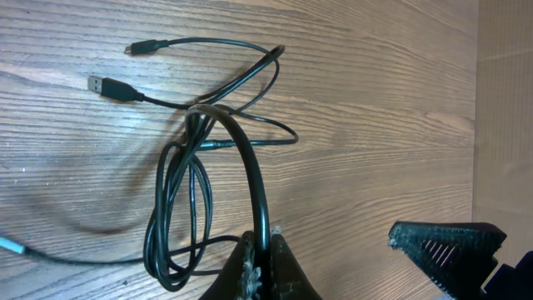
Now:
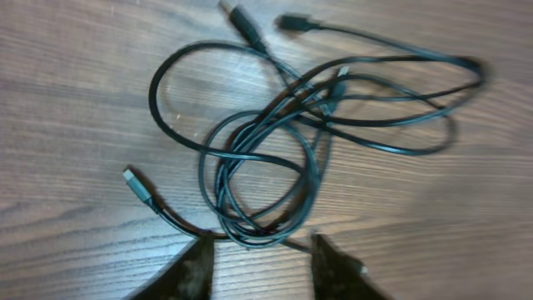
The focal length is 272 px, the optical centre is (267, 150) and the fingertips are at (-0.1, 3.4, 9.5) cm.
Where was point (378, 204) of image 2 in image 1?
[242, 213]
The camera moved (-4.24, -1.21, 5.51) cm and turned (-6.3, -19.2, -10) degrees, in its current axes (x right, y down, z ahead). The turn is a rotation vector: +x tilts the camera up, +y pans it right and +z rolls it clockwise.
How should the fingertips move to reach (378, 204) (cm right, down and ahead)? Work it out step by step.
Same point in image 1: (242, 213)
Lens distortion: small
With the camera's turn undone = (242, 213) rotated by (6.3, 19.2, 10) degrees = (326, 186)
Shift in x = 326 - 378 = -52 px
Pixels from centre = 326 - 267 = 59 px
Depth = (focal length * move right - pixels from centre * move ahead) / shift = (272 * (-4.24) - 59 * 5.51) / (-52) = (-1153.28 - 325.09) / (-52) = -1478.37 / (-52) = 28.4 cm
Right of the camera = (x - centre x) * depth / focal length = (378 - 267) * 28.4 / 272 = 11.6 cm
Down from the camera = (y - centre y) * depth / focal length = (204 - 150) * 28.4 / 272 = 5.6 cm
From the fingertips = (right, down, depth) - fingertips = (11.6, 5.6, 28.4) - (-0.1, 3.4, 9.5) = (11.7, 2.2, 18.9) cm
If I closed now, would that point be between the fingertips? no
